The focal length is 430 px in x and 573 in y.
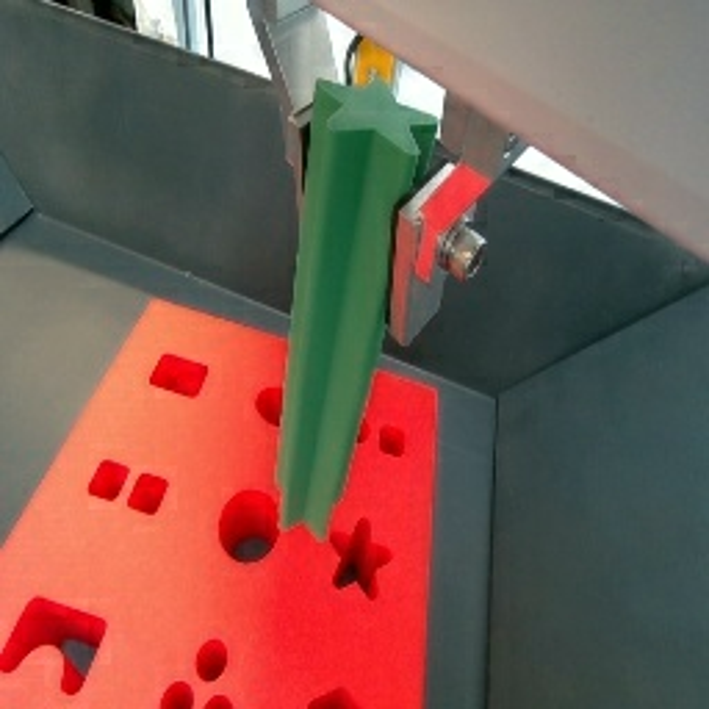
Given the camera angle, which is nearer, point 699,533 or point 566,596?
point 699,533

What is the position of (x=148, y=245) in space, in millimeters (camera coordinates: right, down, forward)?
(-199, -82, 431)

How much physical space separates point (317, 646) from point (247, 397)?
13.2cm

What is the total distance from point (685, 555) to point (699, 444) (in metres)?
0.056

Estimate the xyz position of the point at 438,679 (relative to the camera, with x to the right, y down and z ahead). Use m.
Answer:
(0.059, 0.155, 0.272)

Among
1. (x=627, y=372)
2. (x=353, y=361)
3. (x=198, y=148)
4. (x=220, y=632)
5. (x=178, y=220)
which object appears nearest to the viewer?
(x=353, y=361)

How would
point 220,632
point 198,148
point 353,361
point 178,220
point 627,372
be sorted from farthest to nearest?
point 178,220 > point 198,148 > point 627,372 > point 220,632 > point 353,361

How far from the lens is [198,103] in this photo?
365 mm

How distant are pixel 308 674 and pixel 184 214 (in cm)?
32.2

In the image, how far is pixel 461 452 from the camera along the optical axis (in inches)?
14.50

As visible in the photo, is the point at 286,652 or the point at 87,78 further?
the point at 87,78

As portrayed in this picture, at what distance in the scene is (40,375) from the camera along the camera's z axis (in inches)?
13.56

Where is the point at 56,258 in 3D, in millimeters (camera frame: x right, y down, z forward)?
(-281, -69, 416)

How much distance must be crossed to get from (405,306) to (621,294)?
29.2 cm

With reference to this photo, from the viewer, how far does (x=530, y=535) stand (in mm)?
305

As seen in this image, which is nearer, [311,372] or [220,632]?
[311,372]

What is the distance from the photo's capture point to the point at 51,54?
382 mm

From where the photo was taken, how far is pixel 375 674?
0.223 meters

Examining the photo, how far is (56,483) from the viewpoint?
0.250 m

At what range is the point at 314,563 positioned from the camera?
0.816ft

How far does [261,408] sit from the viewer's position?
31.5cm

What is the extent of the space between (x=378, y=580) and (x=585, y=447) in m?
0.174

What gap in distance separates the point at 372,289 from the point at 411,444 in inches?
7.23
